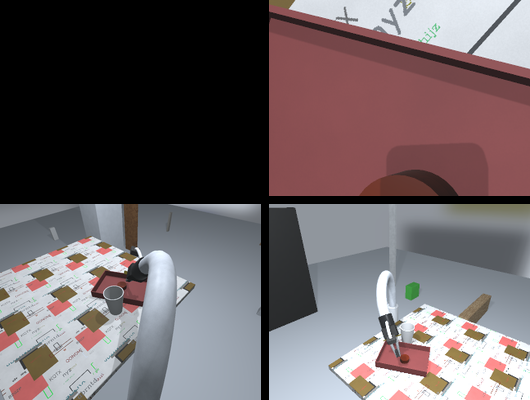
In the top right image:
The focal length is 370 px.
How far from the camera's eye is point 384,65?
0.608ft

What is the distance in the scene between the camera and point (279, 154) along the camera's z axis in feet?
0.684

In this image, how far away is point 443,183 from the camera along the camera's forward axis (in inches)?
6.44

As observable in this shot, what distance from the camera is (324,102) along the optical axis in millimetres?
198

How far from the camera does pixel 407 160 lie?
0.177m

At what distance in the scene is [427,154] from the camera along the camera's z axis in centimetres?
17.3

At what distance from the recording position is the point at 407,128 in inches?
7.00

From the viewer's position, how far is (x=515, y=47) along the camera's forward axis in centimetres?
16.2

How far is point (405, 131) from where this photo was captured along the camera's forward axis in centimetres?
17.8
